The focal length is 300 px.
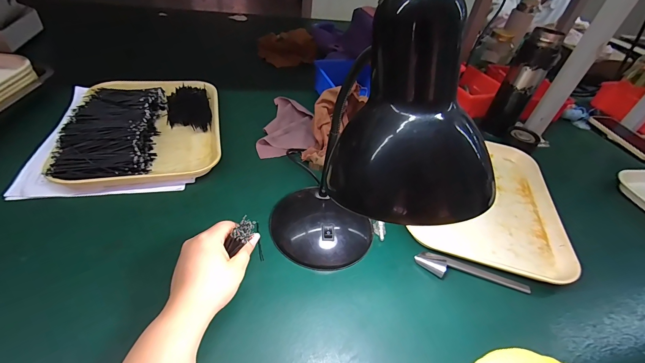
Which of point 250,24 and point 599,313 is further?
point 250,24

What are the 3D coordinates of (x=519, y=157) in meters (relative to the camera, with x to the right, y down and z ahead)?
(0.372, -0.045, 0.570)

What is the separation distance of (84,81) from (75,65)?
0.053 metres

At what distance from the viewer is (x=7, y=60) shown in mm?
512

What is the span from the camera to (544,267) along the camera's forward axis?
1.328 ft

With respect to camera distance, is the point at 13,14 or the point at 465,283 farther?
the point at 13,14

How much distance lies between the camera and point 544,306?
36.2cm

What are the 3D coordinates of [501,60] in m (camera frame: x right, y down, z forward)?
(0.530, -0.360, 0.896)

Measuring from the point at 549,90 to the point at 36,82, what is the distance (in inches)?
37.93

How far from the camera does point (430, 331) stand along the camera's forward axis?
12.95 inches

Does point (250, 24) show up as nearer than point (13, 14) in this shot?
No

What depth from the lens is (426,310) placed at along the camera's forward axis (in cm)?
34.5

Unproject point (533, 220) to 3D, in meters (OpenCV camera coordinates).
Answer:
(0.326, 0.060, 0.469)

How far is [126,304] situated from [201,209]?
0.140 meters

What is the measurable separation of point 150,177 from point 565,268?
0.568 m

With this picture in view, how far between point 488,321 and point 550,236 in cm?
18.8

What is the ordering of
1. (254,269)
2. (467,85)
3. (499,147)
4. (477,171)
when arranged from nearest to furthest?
1. (477,171)
2. (254,269)
3. (499,147)
4. (467,85)

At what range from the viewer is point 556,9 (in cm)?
134.6

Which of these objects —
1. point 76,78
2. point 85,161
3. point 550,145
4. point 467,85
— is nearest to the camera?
point 85,161

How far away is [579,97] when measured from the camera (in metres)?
0.901

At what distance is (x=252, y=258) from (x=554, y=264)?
15.76 inches

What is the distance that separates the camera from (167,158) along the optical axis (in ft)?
1.541

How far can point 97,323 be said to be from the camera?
11.76 inches
